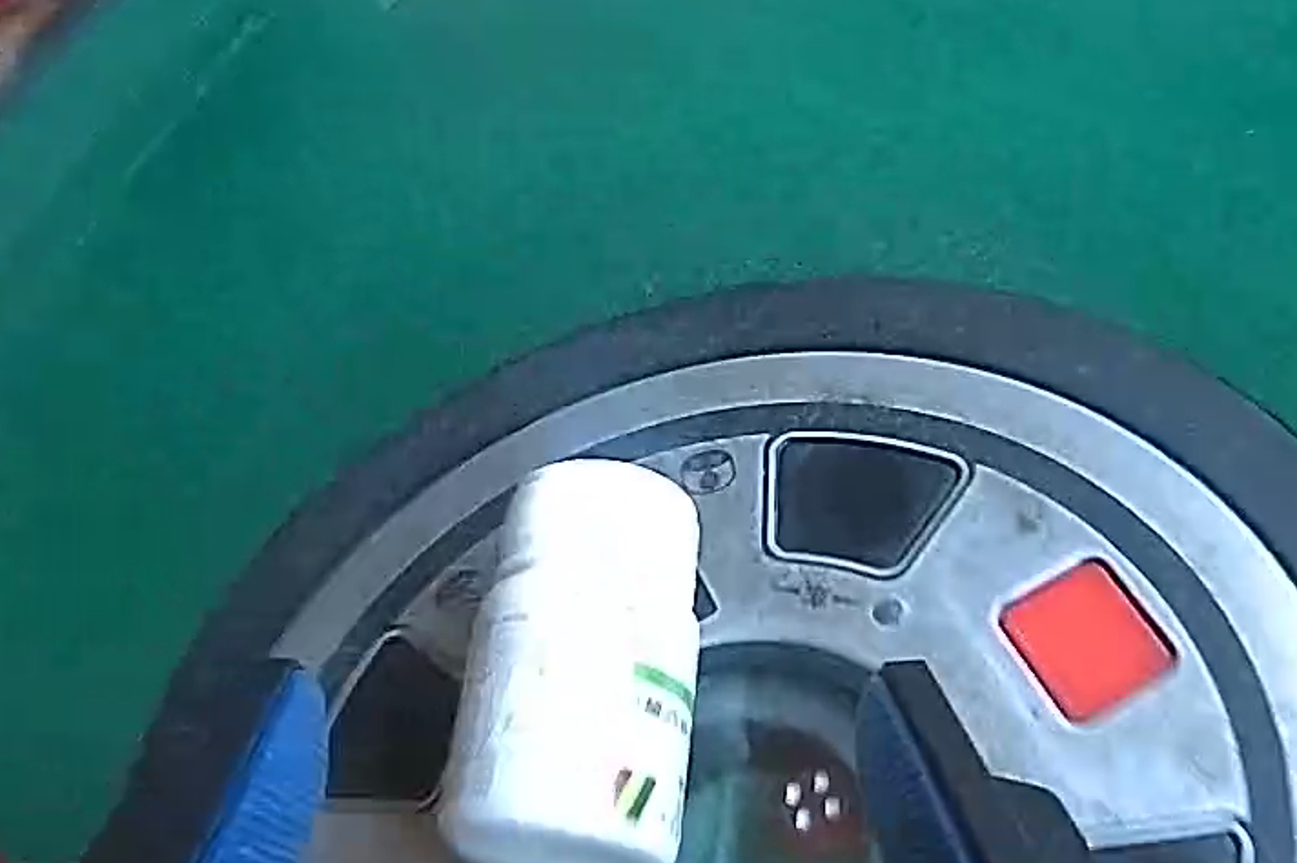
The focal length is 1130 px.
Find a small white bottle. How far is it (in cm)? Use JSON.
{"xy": [580, 683], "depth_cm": 14.5}
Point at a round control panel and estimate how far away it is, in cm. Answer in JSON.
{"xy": [787, 792], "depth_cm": 16.0}
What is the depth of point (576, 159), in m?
0.289
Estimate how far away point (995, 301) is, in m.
0.213
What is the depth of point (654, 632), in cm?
15.2
